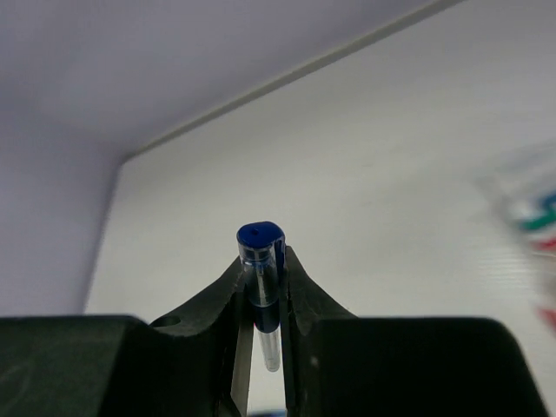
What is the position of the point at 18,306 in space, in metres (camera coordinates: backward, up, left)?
(-0.648, -0.182, 0.498)

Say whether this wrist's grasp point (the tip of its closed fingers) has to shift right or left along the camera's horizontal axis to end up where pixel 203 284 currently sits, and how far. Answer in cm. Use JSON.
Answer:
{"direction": "left", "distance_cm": 11.3}

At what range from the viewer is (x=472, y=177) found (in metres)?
0.34

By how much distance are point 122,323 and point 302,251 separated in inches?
16.22

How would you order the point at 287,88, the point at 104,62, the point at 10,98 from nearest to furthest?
the point at 287,88, the point at 104,62, the point at 10,98

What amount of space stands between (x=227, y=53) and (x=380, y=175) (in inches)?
13.84

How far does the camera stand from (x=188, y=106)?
0.72 metres

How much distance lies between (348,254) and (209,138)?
396mm

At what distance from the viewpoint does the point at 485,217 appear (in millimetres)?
325

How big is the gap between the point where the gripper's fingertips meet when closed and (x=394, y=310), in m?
0.24

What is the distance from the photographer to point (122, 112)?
755 mm

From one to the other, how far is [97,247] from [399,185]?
686mm

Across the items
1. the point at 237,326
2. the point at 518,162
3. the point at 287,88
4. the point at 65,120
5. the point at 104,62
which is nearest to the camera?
the point at 237,326

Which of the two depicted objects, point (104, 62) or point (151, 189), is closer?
point (104, 62)

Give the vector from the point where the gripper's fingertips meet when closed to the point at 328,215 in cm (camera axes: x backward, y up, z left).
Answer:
(-28.7, 1.4, -6.8)

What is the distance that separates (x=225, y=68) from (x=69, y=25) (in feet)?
0.83

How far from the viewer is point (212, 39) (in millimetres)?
553

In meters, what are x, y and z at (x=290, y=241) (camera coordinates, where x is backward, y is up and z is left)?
(-0.458, -0.041, -0.015)

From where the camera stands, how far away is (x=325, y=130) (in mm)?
491

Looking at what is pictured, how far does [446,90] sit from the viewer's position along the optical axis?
39.7 cm

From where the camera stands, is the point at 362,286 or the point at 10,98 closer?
the point at 362,286

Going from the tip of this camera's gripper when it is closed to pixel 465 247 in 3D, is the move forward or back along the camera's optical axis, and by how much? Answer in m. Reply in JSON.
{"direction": "forward", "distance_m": 0.178}

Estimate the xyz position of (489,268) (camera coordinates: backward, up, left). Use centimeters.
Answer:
(-30.9, -5.2, -19.1)

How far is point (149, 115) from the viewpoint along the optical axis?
75.7cm

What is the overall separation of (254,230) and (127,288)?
636 mm

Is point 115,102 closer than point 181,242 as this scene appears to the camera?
No

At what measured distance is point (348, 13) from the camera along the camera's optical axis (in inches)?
19.47
